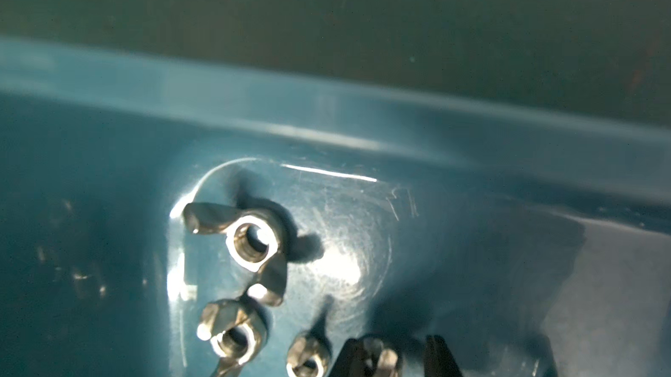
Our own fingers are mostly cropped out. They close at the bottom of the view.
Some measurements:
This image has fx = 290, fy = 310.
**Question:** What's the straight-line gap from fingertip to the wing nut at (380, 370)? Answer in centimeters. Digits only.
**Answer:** 0.4

